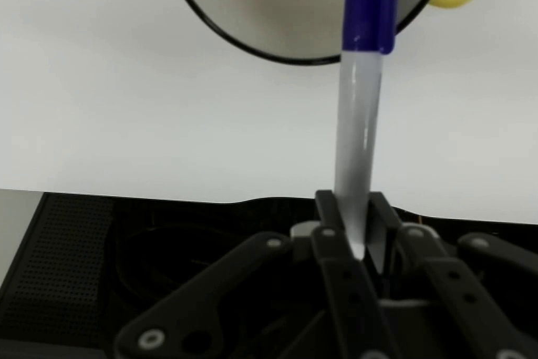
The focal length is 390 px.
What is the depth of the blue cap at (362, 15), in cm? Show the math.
True size ≈ 1.8 cm
Endpoints: (344, 14), (395, 17)
Size in pixels = √((395 - 344)² + (17 - 14)²) = 51 px
Distance from the camera = focal length · true size / size in pixels = 390 · 1.8 / 51 = 13.8 cm
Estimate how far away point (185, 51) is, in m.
0.285
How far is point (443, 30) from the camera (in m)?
0.251
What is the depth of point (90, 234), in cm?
79.0
